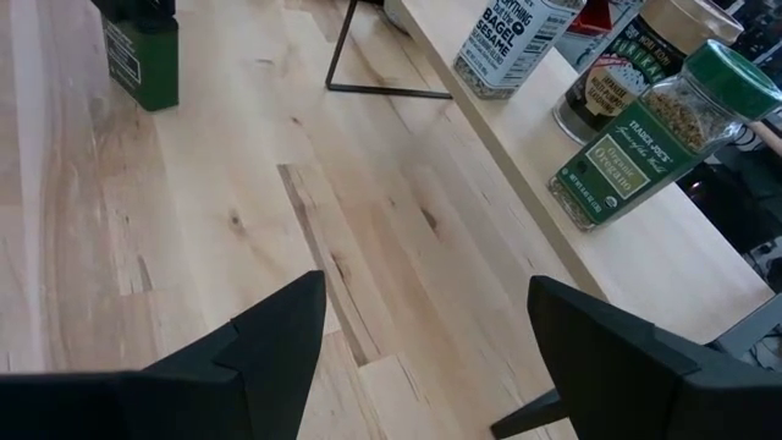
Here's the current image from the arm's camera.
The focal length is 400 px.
Pushed sideways the long way to the frame's border, which border does the round green lid hit, right or left? Answer: left
Seen from the wrist camera, if a straight sideways move brings the gripper against the green-lidded spice jar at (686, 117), which side of the green-lidded spice jar, left or right, gets touched? Answer: left
Swinging the camera to the left, is the round green lid lost from view later or earlier than the middle of the current shot? Answer: earlier
